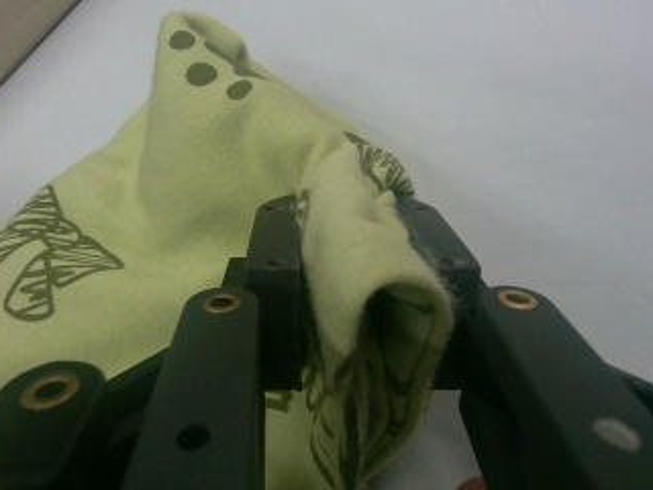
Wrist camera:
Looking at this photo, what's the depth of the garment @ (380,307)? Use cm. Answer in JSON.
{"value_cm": 8.0}
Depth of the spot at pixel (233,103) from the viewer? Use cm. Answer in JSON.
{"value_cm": 13.2}
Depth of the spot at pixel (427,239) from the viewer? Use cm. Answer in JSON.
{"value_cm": 8.5}
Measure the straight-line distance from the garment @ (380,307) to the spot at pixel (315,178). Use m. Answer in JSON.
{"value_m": 0.037}
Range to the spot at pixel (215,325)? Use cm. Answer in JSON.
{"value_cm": 6.7}
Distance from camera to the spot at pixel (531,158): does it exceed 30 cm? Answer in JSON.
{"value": false}
